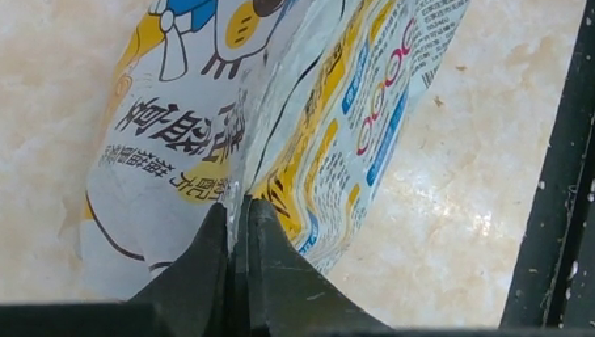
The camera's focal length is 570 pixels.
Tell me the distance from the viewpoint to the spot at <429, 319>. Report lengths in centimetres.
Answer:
Maybe 40.9 centimetres.
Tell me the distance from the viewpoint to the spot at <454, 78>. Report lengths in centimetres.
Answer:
Maybe 45.8 centimetres.
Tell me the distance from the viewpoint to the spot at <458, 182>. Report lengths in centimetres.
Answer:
Maybe 43.7 centimetres.
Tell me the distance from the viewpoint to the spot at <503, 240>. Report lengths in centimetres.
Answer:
Maybe 43.3 centimetres.
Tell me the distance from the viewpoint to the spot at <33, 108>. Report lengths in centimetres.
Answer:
Maybe 38.9 centimetres.
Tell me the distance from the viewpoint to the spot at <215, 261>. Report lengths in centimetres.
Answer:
Maybe 10.5 centimetres.
